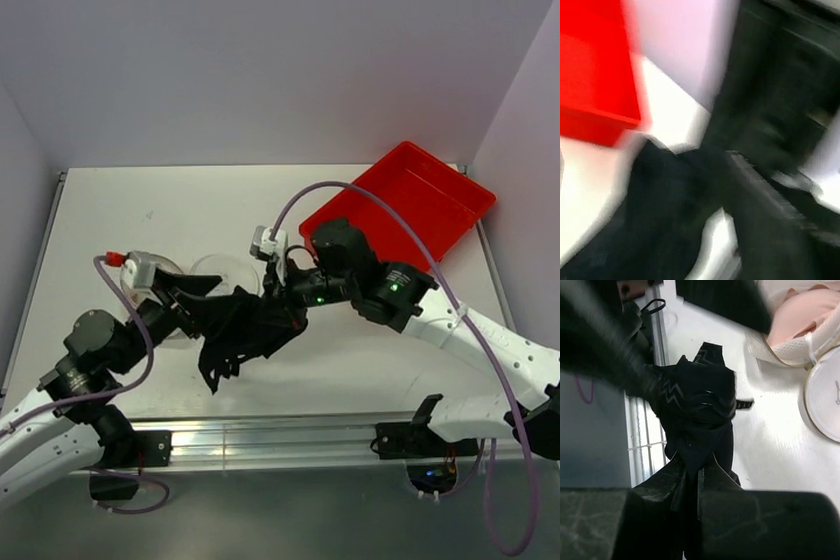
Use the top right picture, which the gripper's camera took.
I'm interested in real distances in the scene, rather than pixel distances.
Operator: Next, the distance between the spot at pixel column 813, row 54 and the spot at pixel column 782, row 137.
Robot: Roughly 4.2 centimeters.
Operator: distance camera the spot at pixel column 813, row 54
Robot: Approximately 15.6 centimeters.
Operator: the spot at pixel column 740, row 174 further than 7.7 centimeters from cam
Robot: Yes.
Operator: How much larger is the depth of the spot at pixel column 703, row 31 than that of the spot at pixel column 838, row 241?
Robot: Around 73.5 centimeters deeper.
Operator: What's the depth of the spot at pixel column 606, row 174 in this frame?
Robot: Its depth is about 55.1 centimeters.
Operator: Tell me how much more distant the spot at pixel column 782, row 137 is than the spot at pixel column 811, row 271.
Robot: 10.6 centimeters farther.
